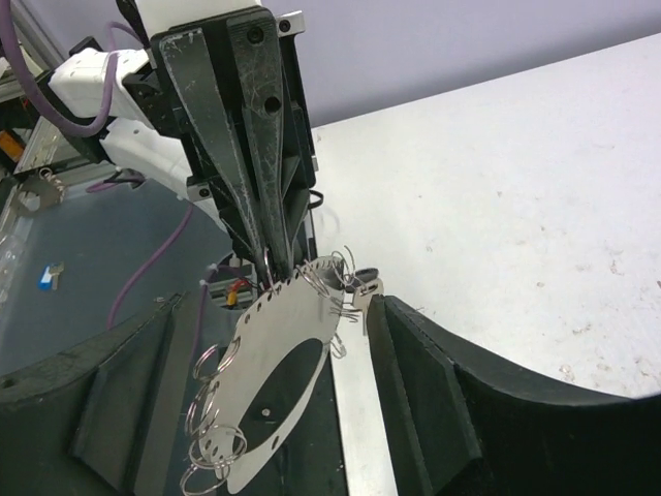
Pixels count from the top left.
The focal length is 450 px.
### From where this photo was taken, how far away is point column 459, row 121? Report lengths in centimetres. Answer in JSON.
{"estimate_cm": 68.6}

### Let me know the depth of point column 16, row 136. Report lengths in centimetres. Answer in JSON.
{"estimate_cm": 188.4}

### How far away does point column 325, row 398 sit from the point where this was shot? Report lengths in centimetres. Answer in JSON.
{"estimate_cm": 48.0}

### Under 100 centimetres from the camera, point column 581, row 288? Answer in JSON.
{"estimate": true}

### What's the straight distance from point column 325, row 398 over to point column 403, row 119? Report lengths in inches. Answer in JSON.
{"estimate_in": 17.6}

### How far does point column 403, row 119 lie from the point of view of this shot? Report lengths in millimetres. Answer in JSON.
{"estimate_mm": 716}

